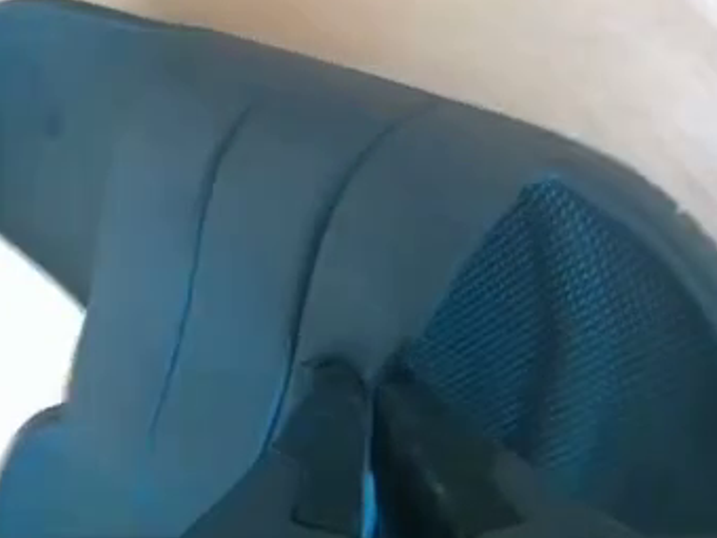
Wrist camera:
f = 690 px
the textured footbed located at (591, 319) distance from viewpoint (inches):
5.0
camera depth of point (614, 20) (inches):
5.7
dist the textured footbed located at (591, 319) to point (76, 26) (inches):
5.9
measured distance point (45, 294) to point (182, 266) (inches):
4.1
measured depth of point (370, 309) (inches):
4.8
